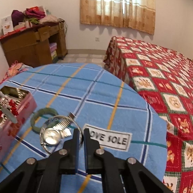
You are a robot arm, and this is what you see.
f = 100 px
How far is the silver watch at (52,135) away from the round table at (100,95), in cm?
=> 15.0
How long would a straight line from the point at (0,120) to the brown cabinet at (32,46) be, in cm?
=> 106.3
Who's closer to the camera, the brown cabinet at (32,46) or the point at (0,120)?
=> point at (0,120)
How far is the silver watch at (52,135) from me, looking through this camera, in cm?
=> 16.7
